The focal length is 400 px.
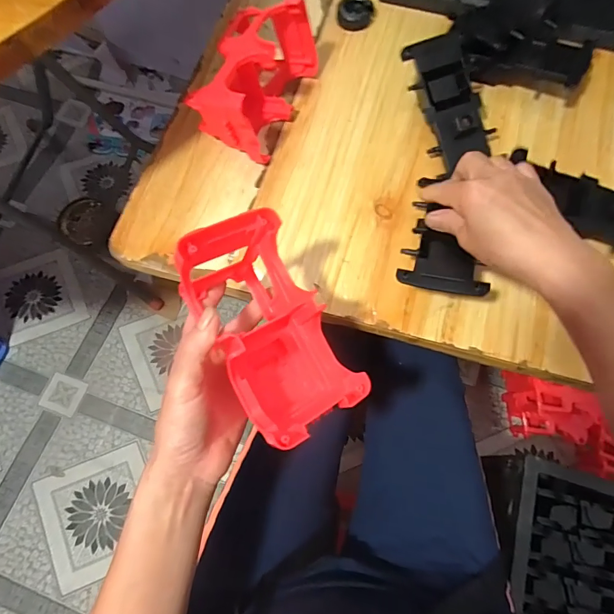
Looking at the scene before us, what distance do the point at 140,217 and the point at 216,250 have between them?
0.176m

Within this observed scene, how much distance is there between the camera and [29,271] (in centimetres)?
100.0

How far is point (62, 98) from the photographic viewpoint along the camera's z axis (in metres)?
1.187

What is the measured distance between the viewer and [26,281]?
97.2cm

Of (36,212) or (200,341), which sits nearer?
(200,341)

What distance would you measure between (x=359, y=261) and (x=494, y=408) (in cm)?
63.5

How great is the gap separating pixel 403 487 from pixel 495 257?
266 mm

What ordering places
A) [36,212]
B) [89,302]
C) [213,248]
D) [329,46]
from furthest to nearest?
[36,212] → [89,302] → [329,46] → [213,248]

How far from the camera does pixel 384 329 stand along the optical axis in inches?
14.82

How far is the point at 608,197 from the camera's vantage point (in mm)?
372

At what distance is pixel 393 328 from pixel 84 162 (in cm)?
109.2

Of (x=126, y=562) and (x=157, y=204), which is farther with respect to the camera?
(x=157, y=204)

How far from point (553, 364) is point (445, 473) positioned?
150 millimetres

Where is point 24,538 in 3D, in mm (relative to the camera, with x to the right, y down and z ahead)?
(-566, 464, 780)

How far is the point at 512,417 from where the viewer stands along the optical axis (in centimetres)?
85.7

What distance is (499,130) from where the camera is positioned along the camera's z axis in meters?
0.448

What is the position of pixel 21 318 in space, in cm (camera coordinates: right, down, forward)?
(-69.6, 2.8, 94.8)

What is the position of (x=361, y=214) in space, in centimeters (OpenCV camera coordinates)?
(5.6, -9.6, 41.8)

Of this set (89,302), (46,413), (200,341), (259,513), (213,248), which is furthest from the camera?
(89,302)

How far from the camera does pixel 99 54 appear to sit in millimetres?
1172

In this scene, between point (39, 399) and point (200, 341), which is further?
point (39, 399)

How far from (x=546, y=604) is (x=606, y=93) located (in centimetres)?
62.7

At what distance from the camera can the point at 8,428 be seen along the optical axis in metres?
0.847
